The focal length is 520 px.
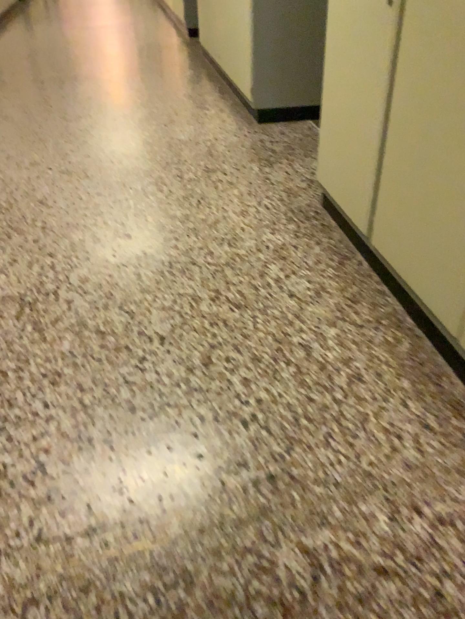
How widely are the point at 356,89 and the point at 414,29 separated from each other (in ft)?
1.38

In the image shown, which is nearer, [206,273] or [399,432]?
[399,432]

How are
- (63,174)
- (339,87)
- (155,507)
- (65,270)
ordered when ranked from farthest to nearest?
(63,174), (65,270), (339,87), (155,507)

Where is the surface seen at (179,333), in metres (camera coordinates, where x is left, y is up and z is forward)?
(0.19, -0.11, 1.86)

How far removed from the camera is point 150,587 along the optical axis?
1157 millimetres

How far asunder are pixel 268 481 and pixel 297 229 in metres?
1.37

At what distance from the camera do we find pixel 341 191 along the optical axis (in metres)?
2.21

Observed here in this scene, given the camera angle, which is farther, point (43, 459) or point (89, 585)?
point (43, 459)

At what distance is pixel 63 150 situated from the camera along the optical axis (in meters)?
3.52

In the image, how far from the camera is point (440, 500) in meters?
1.29

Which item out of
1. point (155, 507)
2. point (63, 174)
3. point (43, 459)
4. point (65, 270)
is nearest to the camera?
point (155, 507)

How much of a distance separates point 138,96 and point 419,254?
3.63m

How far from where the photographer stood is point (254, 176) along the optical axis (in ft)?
9.69

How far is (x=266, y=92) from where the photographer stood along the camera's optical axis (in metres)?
3.55

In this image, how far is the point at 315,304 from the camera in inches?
77.6

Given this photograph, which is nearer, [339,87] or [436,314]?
[436,314]

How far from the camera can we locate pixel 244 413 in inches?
61.0

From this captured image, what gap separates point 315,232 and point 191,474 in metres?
1.39

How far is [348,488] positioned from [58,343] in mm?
1115

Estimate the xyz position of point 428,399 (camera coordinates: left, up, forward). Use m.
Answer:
(-0.60, -0.29, 1.57)

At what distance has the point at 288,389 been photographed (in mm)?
1621

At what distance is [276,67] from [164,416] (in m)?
2.76

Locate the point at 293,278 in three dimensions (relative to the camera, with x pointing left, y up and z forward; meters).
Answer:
(-0.25, 0.10, 2.12)
